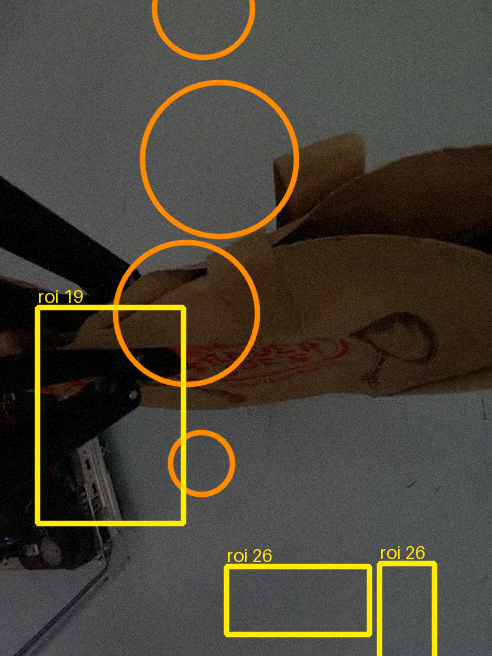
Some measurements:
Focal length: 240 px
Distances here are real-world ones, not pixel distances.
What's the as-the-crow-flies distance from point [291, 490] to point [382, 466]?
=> It comes to 16.5 cm.
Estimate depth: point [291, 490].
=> The camera is 45.1 cm from point [291, 490].
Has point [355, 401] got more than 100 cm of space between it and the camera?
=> no
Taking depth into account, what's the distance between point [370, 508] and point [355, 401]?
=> It's about 18.3 cm.
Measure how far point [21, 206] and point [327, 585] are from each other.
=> About 64.7 cm apart.
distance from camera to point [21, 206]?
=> That's 7.9 cm.
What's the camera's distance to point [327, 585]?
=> About 42.8 cm.
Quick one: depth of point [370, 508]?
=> 41.0 cm or so.
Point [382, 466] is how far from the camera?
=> The depth is 40.6 cm.
